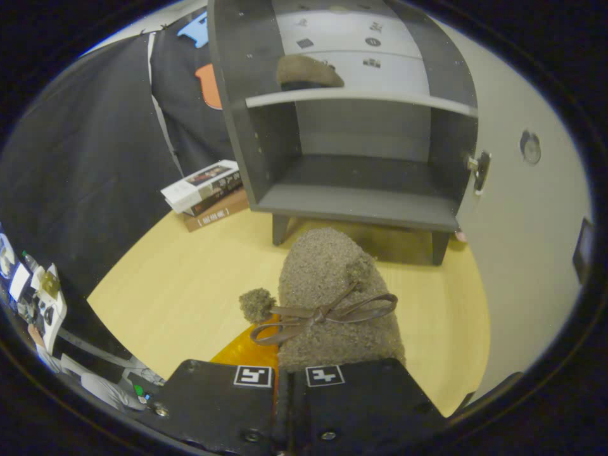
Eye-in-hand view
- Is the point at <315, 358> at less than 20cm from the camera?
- yes
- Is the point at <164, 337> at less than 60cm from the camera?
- yes
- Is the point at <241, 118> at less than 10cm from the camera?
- no
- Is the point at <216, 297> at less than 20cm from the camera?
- no
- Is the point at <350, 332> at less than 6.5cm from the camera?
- no
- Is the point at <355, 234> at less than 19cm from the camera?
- no
